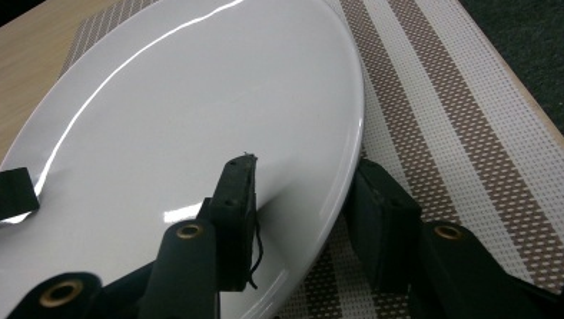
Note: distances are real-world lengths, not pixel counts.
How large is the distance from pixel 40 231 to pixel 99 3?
28.6cm

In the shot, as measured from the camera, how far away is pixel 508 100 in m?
0.120

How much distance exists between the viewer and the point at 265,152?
115 mm

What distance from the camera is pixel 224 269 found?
70mm

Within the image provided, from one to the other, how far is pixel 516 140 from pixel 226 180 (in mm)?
103

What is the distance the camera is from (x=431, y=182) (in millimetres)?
116

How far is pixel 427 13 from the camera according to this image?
0.155 m

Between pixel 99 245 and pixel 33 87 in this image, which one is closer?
pixel 99 245

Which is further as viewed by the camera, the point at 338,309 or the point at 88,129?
the point at 88,129

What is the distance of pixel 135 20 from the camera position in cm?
19.2

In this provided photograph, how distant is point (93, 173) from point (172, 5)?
11.1 cm

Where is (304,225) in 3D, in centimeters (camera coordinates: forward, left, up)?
(8.5, -0.6, -1.8)

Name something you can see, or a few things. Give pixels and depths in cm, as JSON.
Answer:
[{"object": "plate", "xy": [185, 118], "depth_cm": 16.1}]

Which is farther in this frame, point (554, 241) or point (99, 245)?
point (99, 245)

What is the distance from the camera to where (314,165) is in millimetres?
97

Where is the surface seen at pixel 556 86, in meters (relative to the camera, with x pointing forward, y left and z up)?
(0.739, -0.639, 0.170)

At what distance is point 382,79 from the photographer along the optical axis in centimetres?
14.6

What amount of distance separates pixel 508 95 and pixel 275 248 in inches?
4.22
